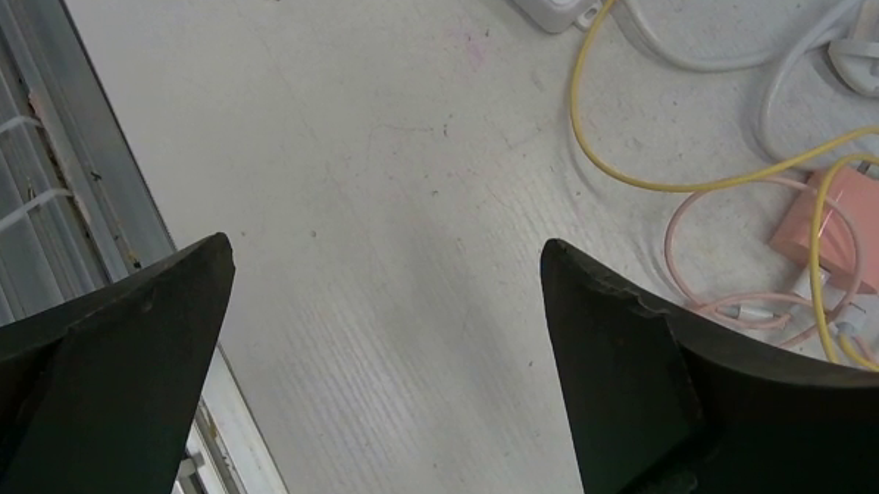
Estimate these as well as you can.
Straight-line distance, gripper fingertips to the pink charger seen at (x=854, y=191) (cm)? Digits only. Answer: 22.4
